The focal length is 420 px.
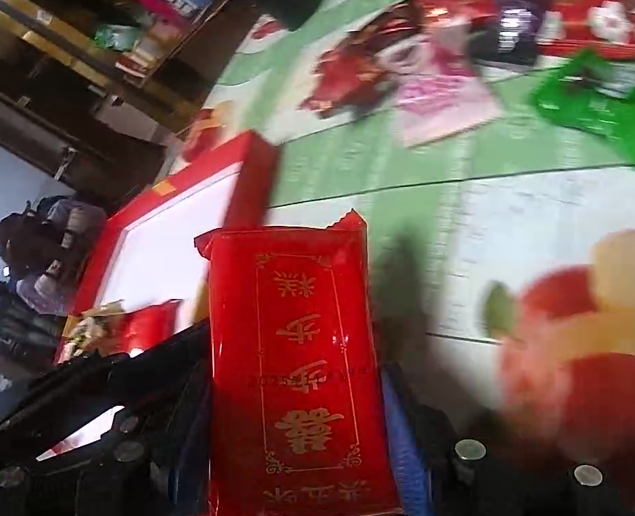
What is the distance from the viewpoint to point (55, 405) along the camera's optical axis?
0.139 metres

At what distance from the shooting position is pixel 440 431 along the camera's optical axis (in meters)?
0.086

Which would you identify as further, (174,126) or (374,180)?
(174,126)

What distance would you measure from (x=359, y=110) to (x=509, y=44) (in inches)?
4.27

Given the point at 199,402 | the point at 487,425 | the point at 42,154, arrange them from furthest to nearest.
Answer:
the point at 42,154 → the point at 487,425 → the point at 199,402

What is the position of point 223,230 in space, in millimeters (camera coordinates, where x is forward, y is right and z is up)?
(136, -31, 9)

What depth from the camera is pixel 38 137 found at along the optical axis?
3899 mm

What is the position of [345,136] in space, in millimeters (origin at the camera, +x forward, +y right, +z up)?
(249, 18, 75)

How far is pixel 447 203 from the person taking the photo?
17.1cm

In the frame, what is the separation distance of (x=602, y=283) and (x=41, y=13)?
246.3 cm

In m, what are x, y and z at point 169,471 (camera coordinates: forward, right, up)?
(0.067, -0.027, -0.040)

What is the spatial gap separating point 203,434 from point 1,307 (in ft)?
15.244

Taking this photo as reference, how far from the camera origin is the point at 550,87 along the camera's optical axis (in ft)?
0.442

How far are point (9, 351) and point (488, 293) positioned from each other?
4771 millimetres

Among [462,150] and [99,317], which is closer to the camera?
[462,150]

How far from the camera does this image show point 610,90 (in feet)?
0.376

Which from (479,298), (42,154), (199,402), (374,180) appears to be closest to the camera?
(199,402)

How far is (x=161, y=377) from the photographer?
0.147 metres

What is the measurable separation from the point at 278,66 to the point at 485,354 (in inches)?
14.62

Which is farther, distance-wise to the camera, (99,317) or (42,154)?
(42,154)

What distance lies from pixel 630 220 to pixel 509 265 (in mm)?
48

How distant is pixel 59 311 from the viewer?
118.29 inches

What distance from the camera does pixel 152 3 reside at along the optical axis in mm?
1677
